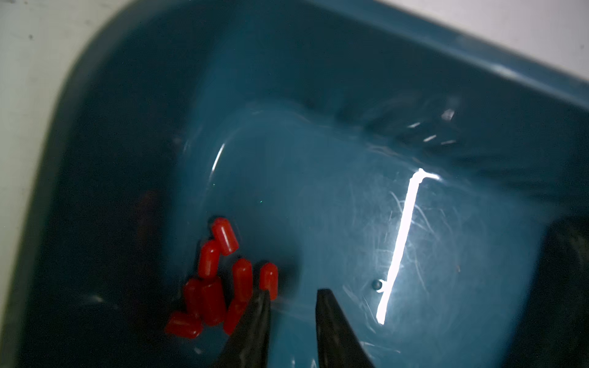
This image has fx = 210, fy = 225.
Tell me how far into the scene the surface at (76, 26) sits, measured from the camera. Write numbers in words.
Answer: Eleven centimetres
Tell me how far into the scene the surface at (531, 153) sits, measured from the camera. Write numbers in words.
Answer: Eight centimetres
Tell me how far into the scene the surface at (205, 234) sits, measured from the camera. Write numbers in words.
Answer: Eleven centimetres
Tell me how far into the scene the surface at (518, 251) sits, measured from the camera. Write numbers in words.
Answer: Twelve centimetres
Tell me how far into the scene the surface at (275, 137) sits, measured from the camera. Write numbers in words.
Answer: Eleven centimetres
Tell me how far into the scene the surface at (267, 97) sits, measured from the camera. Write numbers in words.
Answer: Ten centimetres
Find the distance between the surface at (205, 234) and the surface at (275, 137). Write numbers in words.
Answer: Six centimetres
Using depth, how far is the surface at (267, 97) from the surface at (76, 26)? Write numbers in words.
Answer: Ten centimetres
